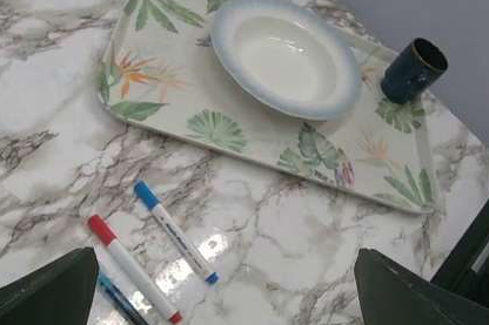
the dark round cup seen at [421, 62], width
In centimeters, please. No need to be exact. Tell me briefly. It measures about 6 centimeters.
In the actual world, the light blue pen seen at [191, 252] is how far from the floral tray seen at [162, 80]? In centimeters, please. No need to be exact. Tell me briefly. Looks like 22 centimeters.
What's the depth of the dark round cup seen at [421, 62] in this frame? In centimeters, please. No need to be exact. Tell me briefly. It's about 62 centimeters away.
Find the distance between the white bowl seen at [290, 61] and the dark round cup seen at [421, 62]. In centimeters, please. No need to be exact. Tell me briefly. Best guess: 18 centimeters.
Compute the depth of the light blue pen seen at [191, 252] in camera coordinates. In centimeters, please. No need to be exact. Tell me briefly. Roughly 44 centimeters.
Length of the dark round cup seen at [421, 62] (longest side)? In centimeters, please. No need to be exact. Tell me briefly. It's about 10 centimeters long.
